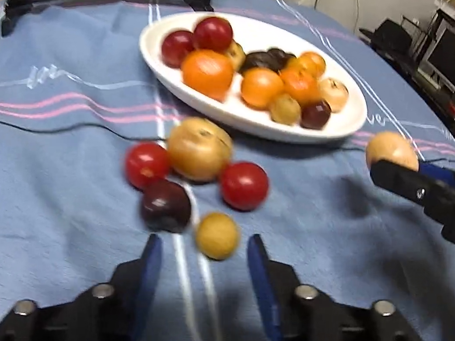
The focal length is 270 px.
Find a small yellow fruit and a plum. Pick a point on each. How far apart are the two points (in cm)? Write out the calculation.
Small yellow fruit: at (218, 236), depth ≈ 14.1 cm
Plum: at (165, 205), depth ≈ 14.5 cm
Gap across the image ≈ 3.3 cm
Depth gap = 14.5 − 14.1 = 0.4 cm
Straight-line distance = √(gap across the image² + depth gap²) = √(3.3² + 0.4²) = 3.3 cm
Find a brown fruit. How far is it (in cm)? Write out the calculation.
Pixel: (199, 148)
Edge pixels: (169, 134), (226, 165)
Size in pixels = √((226 − 169)² + (165 − 134)²) = 65 px
True size ≈ 4.2 cm
Distance from the camera = focal length × true size / size in pixels = 270 × 4.2 / 65 = 17.4 cm
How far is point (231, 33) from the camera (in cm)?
22.4
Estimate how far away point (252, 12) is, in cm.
45.5
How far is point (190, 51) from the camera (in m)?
0.244
